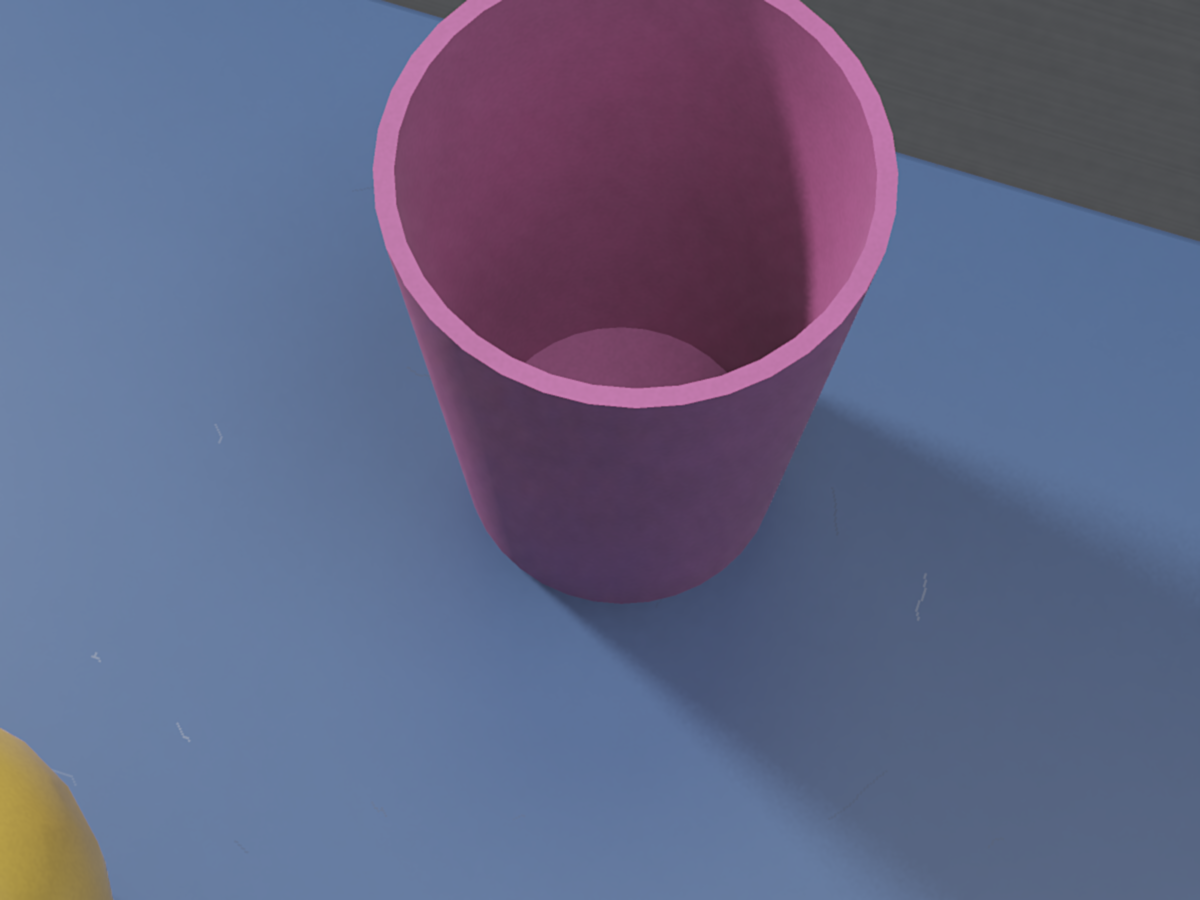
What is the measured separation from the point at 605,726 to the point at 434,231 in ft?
0.305

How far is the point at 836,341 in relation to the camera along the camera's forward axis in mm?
489

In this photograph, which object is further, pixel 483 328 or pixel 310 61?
pixel 310 61

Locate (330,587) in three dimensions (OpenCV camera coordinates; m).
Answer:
(-0.046, 0.023, 0.570)

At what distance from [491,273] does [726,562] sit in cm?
6.4

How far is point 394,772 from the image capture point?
557mm

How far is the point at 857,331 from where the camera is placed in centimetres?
59.2

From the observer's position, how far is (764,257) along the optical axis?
21.62 inches

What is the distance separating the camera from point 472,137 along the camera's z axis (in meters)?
0.521

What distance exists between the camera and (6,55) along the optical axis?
61.3 cm

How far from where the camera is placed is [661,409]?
0.474m

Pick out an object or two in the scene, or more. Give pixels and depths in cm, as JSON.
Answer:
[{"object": "cup", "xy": [631, 266], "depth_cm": 57.1}]

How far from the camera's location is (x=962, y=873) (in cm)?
55.1

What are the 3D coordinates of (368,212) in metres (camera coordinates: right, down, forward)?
(-0.041, -0.042, 0.600)

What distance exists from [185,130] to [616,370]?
9.2 centimetres

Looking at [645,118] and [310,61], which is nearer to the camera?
[645,118]

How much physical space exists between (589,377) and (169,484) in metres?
0.074

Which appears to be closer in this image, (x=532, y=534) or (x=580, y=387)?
(x=580, y=387)
